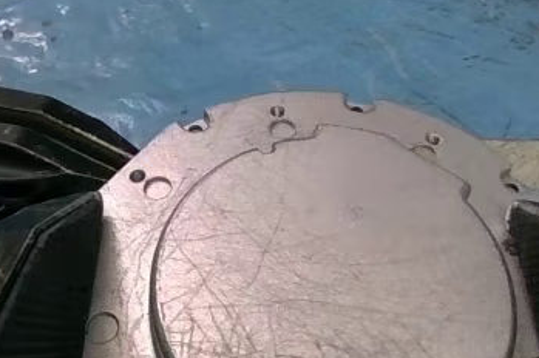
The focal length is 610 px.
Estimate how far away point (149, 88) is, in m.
0.226
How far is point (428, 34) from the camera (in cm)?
23.5
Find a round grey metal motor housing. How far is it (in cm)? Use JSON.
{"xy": [312, 347], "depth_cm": 8.2}
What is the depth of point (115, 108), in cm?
21.9
